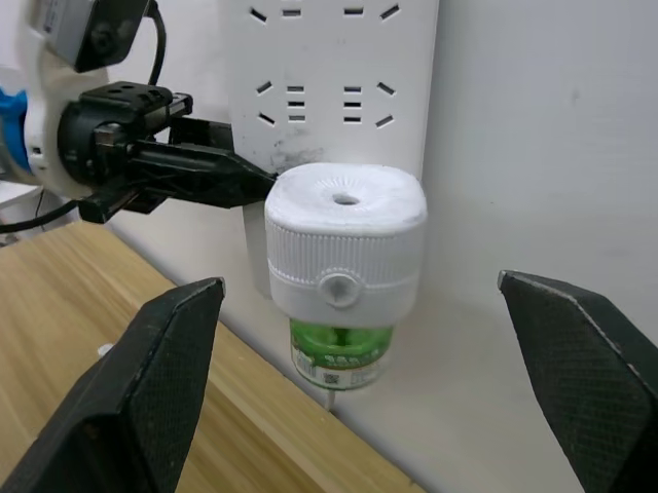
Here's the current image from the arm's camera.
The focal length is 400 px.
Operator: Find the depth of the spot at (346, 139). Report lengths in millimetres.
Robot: 175 mm
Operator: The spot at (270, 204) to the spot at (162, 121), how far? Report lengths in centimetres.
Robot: 10.7 cm
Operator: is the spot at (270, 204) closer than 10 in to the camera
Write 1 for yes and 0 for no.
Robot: 1
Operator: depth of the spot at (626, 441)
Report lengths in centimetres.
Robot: 6.0 cm
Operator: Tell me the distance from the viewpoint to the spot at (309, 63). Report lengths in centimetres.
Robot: 16.3 cm
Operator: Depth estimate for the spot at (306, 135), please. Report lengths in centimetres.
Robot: 17.8 cm
